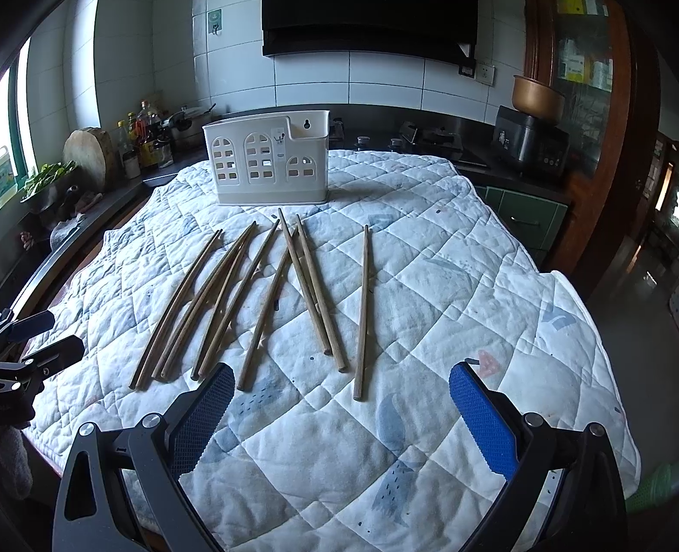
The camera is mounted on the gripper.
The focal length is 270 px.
How far back from the lens is the point at (446, 493) in centimetres?
11.8
depth of the point at (299, 88)
Use centimetres.
97.5
Kindly provide the distance between the point at (213, 300) and the point at (392, 302). Use centimetres.
17.9
What's the distance from my viewpoint to the point at (213, 300) in centimetres?
25.0
How far apart, point to point, are the point at (374, 337) and the point at (238, 481) in centimetres?
15.8
How far off is the point at (300, 330) from the point at (299, 88) in centimetres?
117.8
I'd like the distance from the camera to the point at (300, 330). Use centimetres.
22.5
